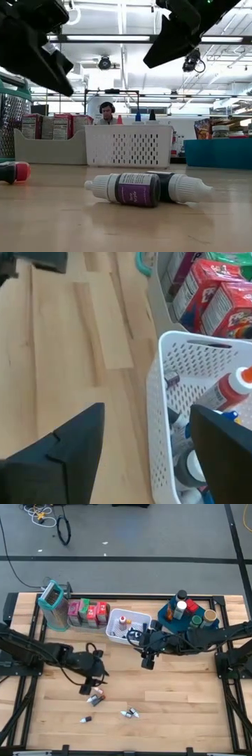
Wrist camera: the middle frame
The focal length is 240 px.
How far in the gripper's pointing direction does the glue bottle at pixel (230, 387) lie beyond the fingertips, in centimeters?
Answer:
14.8 cm in the pointing direction.
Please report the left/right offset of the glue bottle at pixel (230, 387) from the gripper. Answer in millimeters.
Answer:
I'd say 101 mm right.
